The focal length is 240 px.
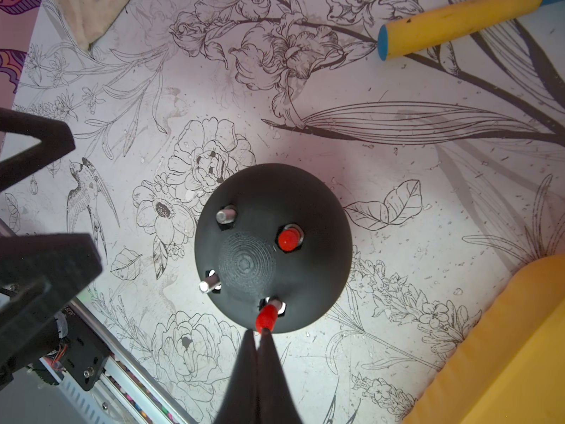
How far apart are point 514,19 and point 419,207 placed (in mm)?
148

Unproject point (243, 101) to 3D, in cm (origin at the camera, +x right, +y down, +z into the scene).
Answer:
(-4.3, -11.0, 25.0)

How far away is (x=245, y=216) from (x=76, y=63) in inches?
14.19

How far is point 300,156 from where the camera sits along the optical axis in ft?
0.793

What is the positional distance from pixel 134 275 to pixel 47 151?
8.54 inches

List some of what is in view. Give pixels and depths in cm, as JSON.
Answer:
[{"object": "tiny red rubbery sleeve", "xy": [266, 318], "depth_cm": 12.0}, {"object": "black round dome", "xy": [272, 199], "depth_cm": 14.2}]

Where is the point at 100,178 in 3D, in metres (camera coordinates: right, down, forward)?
(-0.248, -0.042, 0.296)

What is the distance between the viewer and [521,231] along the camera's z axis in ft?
0.694

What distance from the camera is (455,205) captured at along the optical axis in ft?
0.718

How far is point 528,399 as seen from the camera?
0.159 metres

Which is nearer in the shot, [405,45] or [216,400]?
[405,45]

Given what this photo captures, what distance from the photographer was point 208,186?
26.4 centimetres

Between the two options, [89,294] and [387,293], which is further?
[89,294]

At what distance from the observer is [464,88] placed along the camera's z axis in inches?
8.38

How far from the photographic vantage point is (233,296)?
139 mm

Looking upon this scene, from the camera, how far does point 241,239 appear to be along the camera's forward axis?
13.4 cm

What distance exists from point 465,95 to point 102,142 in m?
0.397

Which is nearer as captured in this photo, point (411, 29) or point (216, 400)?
point (411, 29)
